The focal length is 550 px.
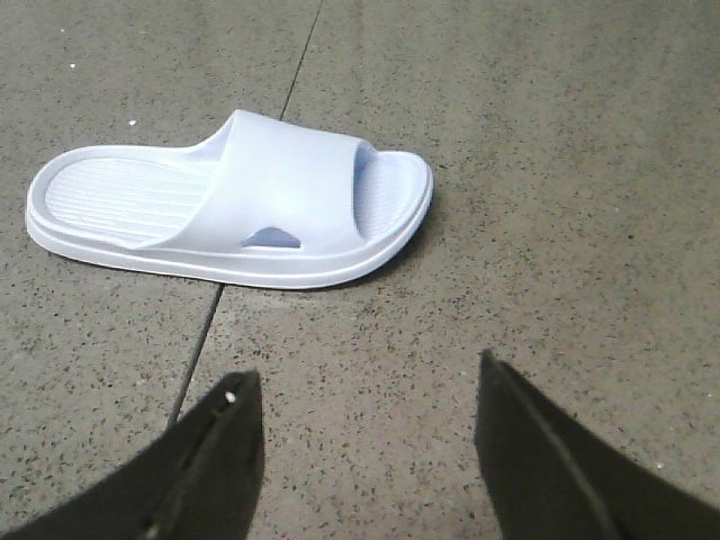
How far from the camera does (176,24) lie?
1.716 ft

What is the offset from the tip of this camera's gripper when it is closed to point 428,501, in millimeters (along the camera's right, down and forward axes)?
(27, 71, 118)

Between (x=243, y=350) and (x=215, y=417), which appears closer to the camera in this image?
(x=215, y=417)

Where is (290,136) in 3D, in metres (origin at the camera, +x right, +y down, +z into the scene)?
(-0.038, -0.069, 0.319)

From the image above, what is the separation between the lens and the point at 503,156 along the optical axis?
0.390 metres

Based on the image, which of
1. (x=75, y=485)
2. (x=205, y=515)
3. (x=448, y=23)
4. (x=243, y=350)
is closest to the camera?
(x=205, y=515)

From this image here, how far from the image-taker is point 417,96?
441 mm

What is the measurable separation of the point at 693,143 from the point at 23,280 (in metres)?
0.446

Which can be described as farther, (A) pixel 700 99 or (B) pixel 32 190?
(A) pixel 700 99

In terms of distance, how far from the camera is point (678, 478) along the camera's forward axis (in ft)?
0.789

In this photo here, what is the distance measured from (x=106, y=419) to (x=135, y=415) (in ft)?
0.043

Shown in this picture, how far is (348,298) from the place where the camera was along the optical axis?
0.309m

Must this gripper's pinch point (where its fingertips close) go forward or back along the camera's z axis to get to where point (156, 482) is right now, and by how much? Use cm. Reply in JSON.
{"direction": "back", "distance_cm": 4.2}

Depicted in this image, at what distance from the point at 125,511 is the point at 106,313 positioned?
25.7 cm

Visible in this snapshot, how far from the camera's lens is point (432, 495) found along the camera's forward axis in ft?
0.775

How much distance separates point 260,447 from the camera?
4.42 inches

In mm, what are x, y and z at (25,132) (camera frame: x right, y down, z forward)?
(-244, -92, 411)

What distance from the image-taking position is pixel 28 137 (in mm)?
406

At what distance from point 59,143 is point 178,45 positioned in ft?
0.503

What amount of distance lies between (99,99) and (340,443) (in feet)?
1.121

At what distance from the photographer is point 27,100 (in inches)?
17.27

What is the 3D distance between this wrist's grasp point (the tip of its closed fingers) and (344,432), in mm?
147

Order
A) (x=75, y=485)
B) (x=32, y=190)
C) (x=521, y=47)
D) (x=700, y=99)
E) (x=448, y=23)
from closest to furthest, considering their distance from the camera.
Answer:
(x=75, y=485)
(x=32, y=190)
(x=700, y=99)
(x=521, y=47)
(x=448, y=23)

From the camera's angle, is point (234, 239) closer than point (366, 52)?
Yes

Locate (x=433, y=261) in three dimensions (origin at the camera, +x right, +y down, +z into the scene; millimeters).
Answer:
(45, 3, 326)

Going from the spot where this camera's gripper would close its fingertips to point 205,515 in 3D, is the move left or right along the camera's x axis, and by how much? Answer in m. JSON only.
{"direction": "left", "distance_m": 0.025}

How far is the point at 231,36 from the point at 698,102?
39.4cm
